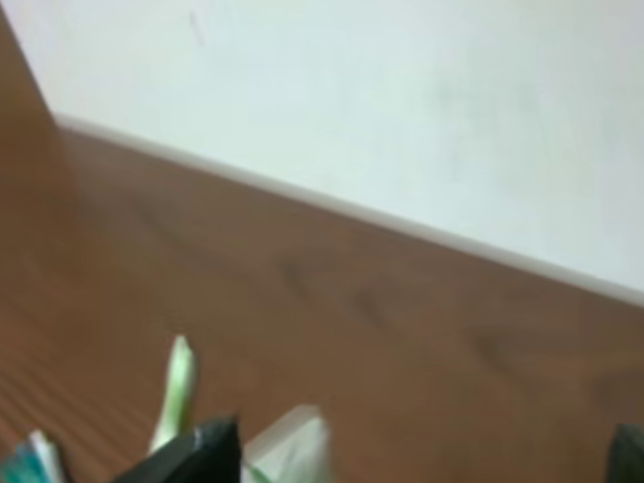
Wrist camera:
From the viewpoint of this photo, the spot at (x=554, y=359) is 17 inches away.
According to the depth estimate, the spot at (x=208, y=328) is 21 inches from the camera.
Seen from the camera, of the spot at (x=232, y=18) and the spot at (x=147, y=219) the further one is the spot at (x=147, y=219).
